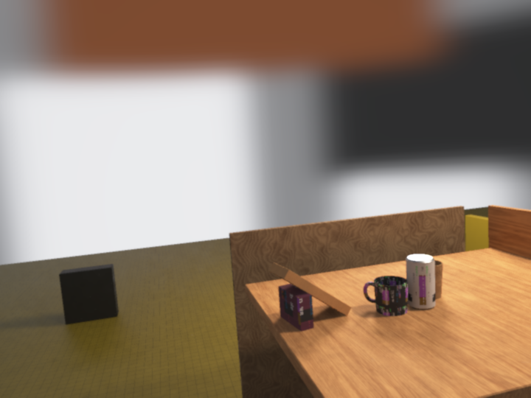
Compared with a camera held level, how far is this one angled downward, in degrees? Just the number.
7
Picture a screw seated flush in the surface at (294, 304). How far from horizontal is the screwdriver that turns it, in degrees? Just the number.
0
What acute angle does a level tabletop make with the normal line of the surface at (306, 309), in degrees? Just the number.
0
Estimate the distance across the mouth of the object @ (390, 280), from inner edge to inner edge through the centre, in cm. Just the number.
7
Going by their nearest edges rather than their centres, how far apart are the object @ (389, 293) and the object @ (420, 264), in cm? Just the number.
1
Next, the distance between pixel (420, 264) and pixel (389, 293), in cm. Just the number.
10
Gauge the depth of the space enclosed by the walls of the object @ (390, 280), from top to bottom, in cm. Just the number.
7
